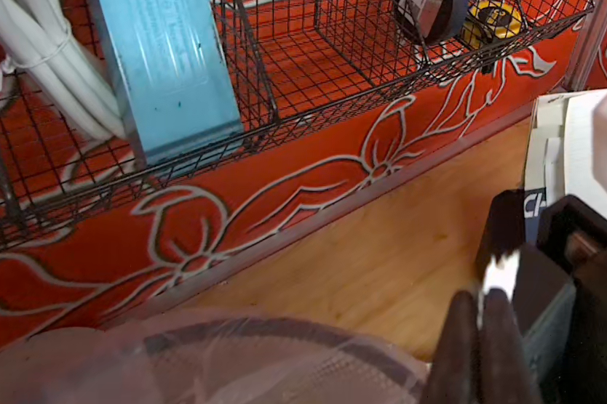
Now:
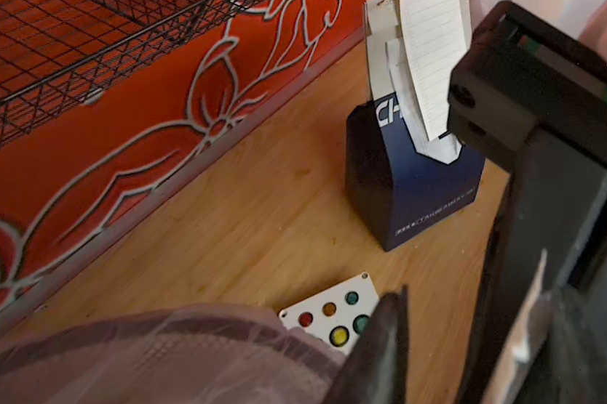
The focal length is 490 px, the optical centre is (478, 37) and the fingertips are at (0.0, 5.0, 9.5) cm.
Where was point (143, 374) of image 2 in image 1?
[316, 379]
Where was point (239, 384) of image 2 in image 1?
out of view
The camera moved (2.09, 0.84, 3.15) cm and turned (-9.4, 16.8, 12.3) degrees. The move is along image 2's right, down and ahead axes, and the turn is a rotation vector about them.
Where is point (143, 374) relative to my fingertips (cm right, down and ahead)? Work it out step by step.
Match in image 1: (316, 379)
Lens distortion: small
With the camera's turn undone = (316, 379) rotated by (9.4, -16.8, -12.3) degrees = (239, 345)
Shift in x = 239 - 143 = 96 px
Pixels from centre = 239 - 478 = -239 px
Depth = (focal length * move right - pixels from centre * move ahead) / shift = (490 * 2.09 - (-239) * 3.15) / 96 = (1024.1 - (-752.85)) / 96 = 1776.95 / 96 = 18.5 cm
Right of the camera ≈ -12.7 cm
Down from the camera ≈ 12.0 cm
From the fingertips = (right, down, depth) - fingertips = (-12.7, 12.0, 18.5) - (0.0, 5.0, 9.5) = (-12.7, 7.0, 9.0) cm
Between the fingers? no
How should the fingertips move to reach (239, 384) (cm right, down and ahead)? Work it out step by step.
Match in image 1: out of view, so can't triangulate
Estimated depth ≈ 19.2 cm
Right of the camera ≈ -9.4 cm
Down from the camera ≈ 12.8 cm
From the fingertips = (right, down, depth) - fingertips = (-9.4, 12.8, 19.2) - (0.0, 5.0, 9.5) = (-9.4, 7.8, 9.7) cm
Between the fingers? no
